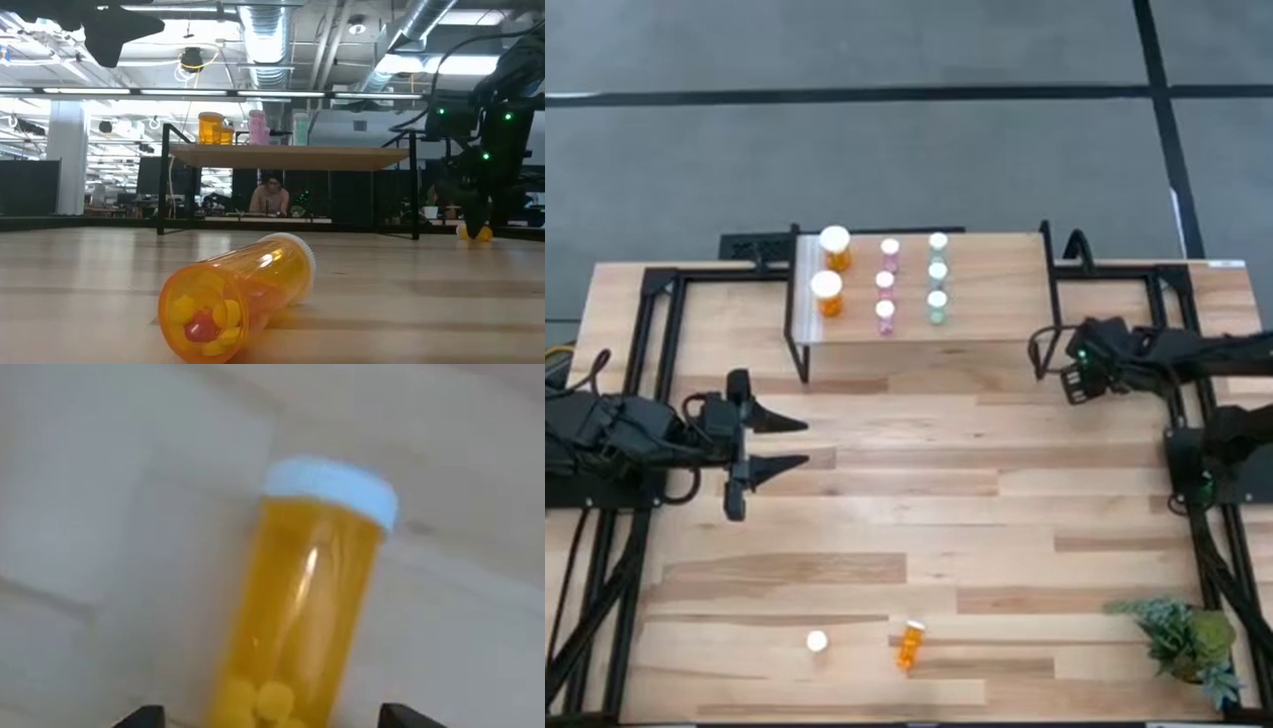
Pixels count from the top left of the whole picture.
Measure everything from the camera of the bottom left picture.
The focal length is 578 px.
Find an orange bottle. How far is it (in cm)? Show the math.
Pixel: (292, 655)
Edge pixels: (237, 624), (349, 653)
Apparent size = √((349 − 237)² + (653 − 624)²) = 116 px
Actual size ≈ 2.2 cm
Depth = focal length × actual size ÷ apparent size = 578 × 2.2 ÷ 116 = 11.0 cm
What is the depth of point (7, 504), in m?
0.11
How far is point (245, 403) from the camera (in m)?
0.12
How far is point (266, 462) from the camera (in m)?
0.12
